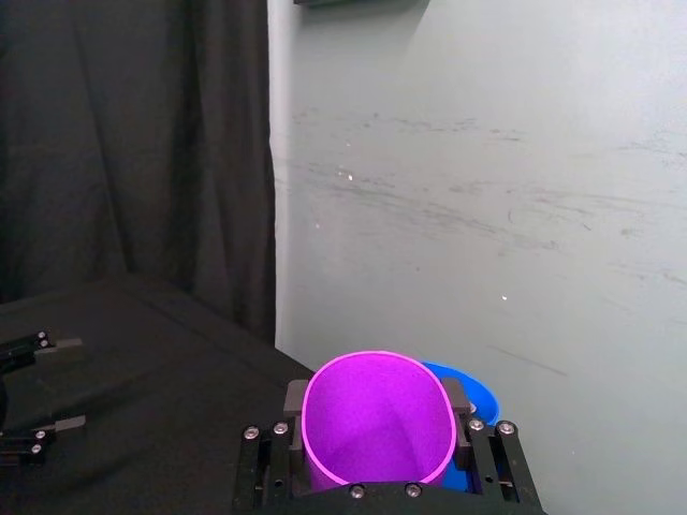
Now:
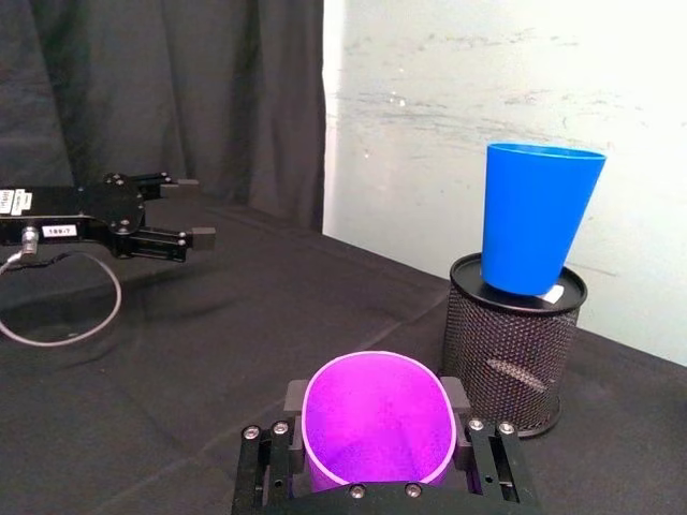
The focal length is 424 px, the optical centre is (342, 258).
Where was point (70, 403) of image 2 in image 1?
out of view
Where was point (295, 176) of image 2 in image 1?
[244, 246]
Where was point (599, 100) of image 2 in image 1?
[542, 198]
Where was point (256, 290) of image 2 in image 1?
[162, 437]
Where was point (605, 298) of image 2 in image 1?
[556, 400]
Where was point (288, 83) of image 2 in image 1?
[233, 154]
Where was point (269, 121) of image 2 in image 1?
[215, 193]
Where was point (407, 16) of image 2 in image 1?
[352, 92]
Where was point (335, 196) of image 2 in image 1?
[289, 262]
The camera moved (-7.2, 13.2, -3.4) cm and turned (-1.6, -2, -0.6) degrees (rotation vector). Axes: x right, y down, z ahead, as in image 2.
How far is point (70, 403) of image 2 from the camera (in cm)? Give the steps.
In image 1: out of view, so can't triangulate
Depth ≈ 29.2 cm
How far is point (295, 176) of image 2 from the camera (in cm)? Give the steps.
In image 1: (244, 246)
Lens distortion: small
Corrected for the turn = (244, 246) rotated by (1.6, 2, 0.6) degrees = (260, 233)
Parallax in y = 233 - 176 = 57 px
Pixels from centre = 233 - 258 = -25 px
Depth = (focal length × move down - pixels from centre × move ahead) / parallax = (424 × 13.2 - (-25) × (-3.4)) / 57 = (5596.8 - 85) / 57 = 5511.8 / 57 = 96.7 cm
